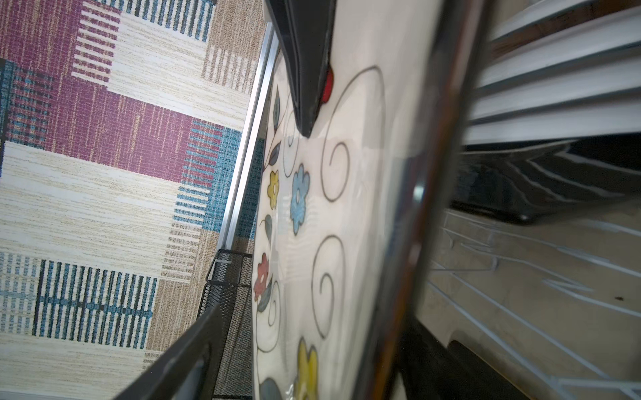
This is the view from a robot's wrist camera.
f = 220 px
The z-distance from the camera to point x=231, y=141 is 48.6 centimetres.
Point x=334, y=166 is at a depth of 8.4 centimetres.
Along the camera's viewing axis, point x=151, y=20 is 43.3 centimetres out.
